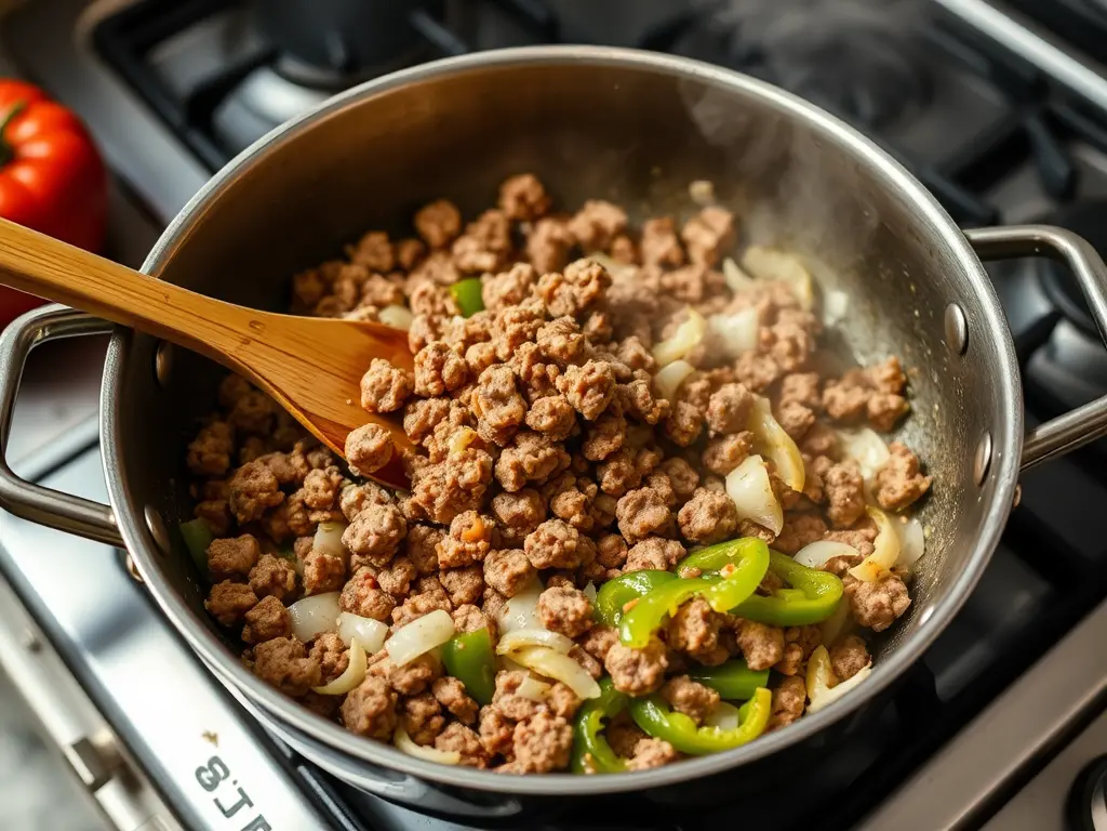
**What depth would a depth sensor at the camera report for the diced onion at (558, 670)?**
About 18.9 in.

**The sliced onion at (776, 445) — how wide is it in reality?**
About 0.4 in.

